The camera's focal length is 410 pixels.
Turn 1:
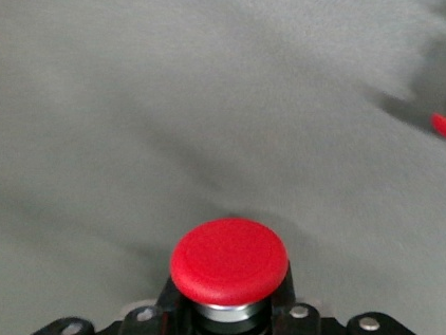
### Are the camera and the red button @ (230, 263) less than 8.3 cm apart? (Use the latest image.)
no

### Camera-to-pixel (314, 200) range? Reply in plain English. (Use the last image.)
Maybe 16.7 cm.

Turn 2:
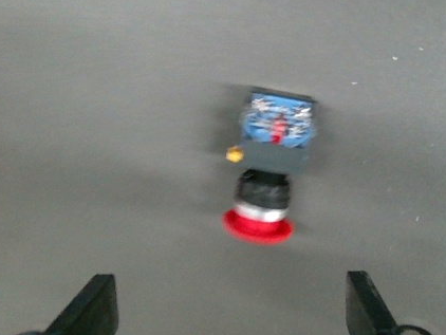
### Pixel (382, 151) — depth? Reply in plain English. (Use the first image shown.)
About 15.5 cm from the camera.

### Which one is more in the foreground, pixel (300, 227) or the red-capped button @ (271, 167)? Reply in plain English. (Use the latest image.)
The red-capped button @ (271, 167) is closest.

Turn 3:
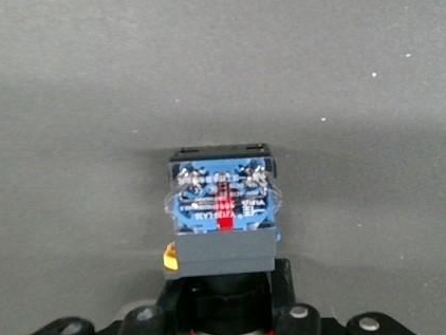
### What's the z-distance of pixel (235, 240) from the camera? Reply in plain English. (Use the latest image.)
Maybe 13.4 cm.

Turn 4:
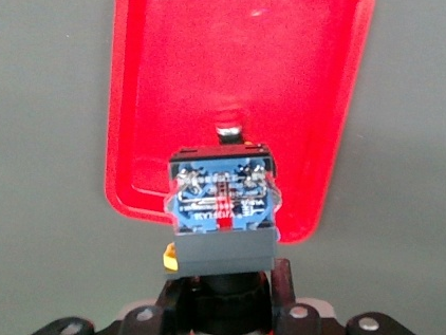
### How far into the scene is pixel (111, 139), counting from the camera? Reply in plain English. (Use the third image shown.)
Around 15.7 cm.

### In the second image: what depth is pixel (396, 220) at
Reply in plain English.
Approximately 23.9 cm.

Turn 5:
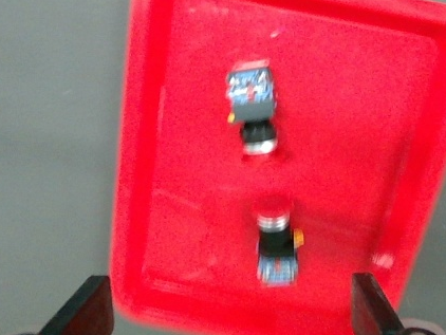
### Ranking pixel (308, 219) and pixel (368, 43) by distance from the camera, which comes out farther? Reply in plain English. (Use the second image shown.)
Pixel (308, 219) is further away.

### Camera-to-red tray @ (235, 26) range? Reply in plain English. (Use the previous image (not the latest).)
Estimated at 45.1 cm.

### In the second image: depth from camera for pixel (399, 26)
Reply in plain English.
It's about 20.4 cm away.

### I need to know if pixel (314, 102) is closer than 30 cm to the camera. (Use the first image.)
yes

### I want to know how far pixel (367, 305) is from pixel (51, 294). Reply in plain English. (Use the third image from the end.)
Roughly 13.0 cm.

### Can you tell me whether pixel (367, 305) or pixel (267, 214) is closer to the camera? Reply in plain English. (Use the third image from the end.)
It's pixel (267, 214).

